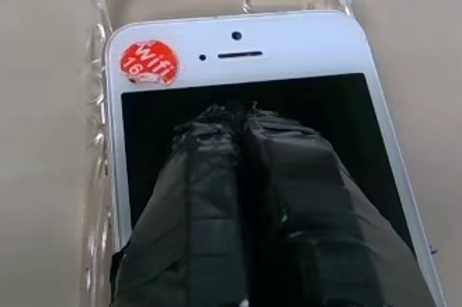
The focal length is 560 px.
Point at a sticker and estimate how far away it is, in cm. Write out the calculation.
Location: (148, 60)
Edge pixels: (120, 61), (179, 61)
Size in the image = 179 - 120 = 59 px
Actual size: about 1.2 cm
Distance = focal length * actual size / size in the image = 560 * 1.2 / 59 = 11.4 cm
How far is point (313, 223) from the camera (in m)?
0.061
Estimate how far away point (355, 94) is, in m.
0.116
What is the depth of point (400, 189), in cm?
10.9
